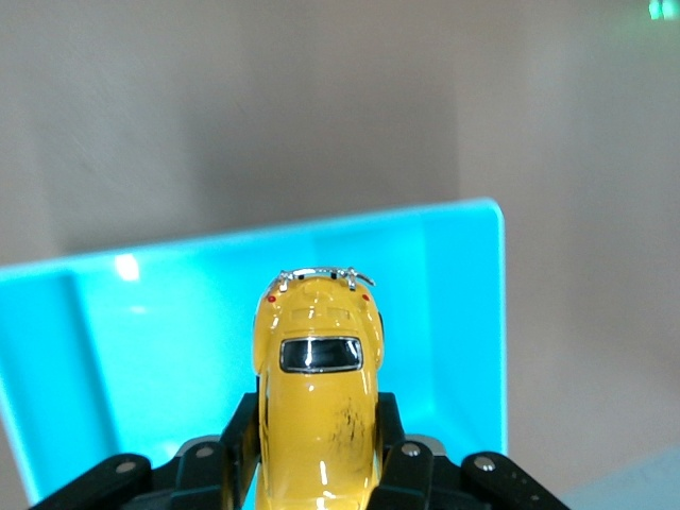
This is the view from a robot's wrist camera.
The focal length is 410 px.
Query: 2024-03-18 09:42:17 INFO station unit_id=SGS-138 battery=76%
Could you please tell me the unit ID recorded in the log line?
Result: The unit ID recorded in the log line is SGS-138.
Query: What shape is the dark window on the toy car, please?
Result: The window is roughly a rectangle with rounded corners.
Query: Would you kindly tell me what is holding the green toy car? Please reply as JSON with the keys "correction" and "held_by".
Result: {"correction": "The toy car is yellow, not green.", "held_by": "a pair of black gripper fingers"}
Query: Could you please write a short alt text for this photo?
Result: A yellow toy car is held between black gripper fingers above a bright blue bin.
Query: Distance of the yellow beetle car at (316,398) from the lens? Measure in centimeters. No need to be exact. Just the number.
Result: 13
